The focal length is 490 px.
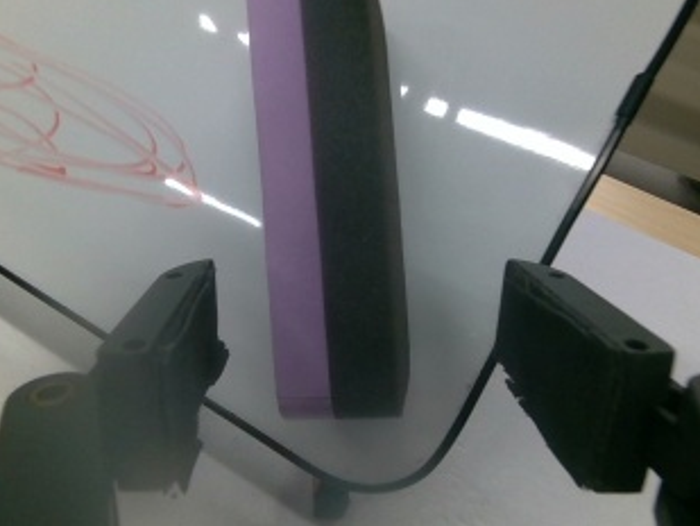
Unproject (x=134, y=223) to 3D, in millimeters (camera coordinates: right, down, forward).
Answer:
(-76, -14, 169)

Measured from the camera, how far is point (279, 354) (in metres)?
0.11

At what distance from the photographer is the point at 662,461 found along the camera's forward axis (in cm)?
7.1

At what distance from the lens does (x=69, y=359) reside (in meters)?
0.19

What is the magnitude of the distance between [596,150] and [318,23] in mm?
86

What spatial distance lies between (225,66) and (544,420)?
5.57 inches

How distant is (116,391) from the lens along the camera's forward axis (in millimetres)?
67

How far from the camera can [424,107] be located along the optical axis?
15.1cm

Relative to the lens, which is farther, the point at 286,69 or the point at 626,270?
the point at 626,270

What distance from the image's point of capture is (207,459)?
0.583 feet

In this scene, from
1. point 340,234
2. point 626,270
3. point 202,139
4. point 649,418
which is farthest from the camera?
point 626,270

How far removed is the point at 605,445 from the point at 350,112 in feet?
0.26

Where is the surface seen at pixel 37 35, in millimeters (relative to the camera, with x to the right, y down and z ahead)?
(-118, -86, 177)

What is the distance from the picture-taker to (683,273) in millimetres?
326

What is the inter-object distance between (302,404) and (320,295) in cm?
2.5

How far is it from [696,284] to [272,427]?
0.29 metres

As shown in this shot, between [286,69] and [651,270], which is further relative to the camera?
[651,270]

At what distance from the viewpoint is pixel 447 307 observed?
0.492 ft

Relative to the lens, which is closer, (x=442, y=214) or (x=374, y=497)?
(x=442, y=214)

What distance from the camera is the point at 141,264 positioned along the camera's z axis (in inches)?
6.62

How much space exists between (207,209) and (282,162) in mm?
62

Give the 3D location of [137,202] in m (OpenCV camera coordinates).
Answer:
(-0.075, -0.021, 0.168)

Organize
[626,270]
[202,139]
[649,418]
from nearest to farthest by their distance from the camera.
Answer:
[649,418] → [202,139] → [626,270]
